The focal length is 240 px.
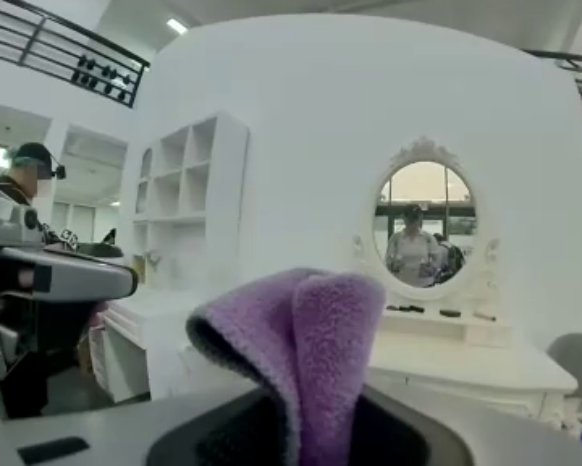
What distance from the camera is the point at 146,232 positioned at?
182.0 centimetres

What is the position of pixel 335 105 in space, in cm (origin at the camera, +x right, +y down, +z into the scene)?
(23.2, -69.8, 125.1)

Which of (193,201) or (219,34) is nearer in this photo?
(193,201)

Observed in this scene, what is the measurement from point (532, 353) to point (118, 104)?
4.21 m

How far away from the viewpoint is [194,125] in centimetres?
153.7

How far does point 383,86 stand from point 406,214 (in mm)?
683

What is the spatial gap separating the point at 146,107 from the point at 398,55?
9.246 feet

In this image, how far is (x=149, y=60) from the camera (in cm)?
302.9

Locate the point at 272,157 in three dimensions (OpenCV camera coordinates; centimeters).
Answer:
(-11.4, -45.2, 144.8)

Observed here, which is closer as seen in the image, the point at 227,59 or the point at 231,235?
the point at 231,235

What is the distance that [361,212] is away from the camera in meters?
1.11

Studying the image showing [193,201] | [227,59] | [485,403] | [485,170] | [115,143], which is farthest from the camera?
[115,143]

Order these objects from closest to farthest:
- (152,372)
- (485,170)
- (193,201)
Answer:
(485,170) < (152,372) < (193,201)

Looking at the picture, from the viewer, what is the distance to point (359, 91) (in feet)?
3.87

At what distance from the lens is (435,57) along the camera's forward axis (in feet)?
3.21

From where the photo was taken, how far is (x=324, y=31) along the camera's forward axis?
54.24 inches

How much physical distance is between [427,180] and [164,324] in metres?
1.40

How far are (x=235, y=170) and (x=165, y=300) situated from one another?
2.927ft

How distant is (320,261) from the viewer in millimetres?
1187

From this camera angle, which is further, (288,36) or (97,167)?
(97,167)

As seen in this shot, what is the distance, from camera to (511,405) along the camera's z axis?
38.3 cm

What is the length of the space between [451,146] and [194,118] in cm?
194.1

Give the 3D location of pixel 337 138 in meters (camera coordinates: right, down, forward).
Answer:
(0.233, -0.496, 1.222)
